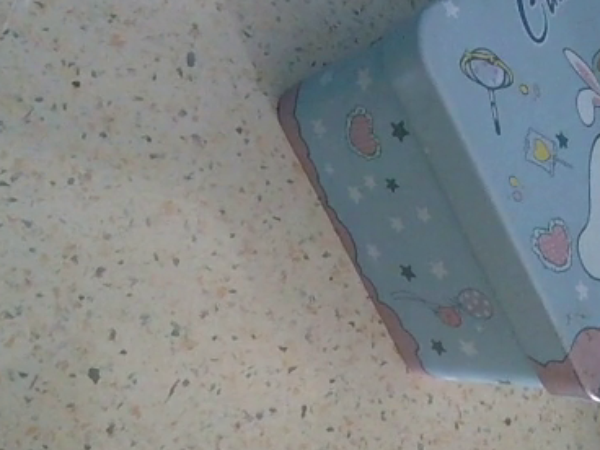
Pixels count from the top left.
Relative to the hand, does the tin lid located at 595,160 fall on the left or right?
Right
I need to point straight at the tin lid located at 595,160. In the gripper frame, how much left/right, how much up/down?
Right by 3.9 in and down by 0.8 in
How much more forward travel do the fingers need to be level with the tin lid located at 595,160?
4.7 in
